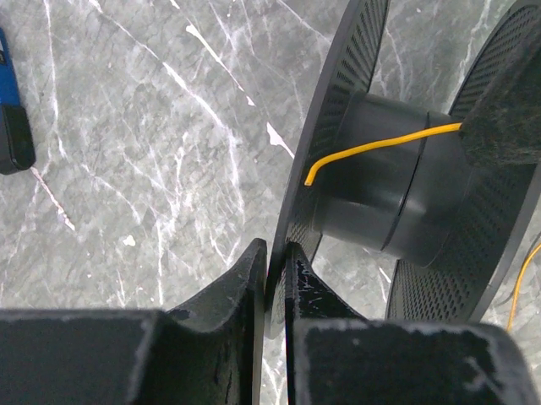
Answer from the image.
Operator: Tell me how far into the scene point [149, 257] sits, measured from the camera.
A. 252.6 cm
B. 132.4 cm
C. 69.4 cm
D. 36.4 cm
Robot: D. 36.4 cm
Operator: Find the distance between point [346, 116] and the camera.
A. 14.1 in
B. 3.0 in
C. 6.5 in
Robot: C. 6.5 in
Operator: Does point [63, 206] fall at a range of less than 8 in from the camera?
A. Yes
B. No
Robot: B. No
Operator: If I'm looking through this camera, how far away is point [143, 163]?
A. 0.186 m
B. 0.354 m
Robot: B. 0.354 m
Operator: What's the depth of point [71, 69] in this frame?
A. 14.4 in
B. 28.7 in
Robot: A. 14.4 in
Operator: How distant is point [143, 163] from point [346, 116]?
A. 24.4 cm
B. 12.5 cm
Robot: A. 24.4 cm
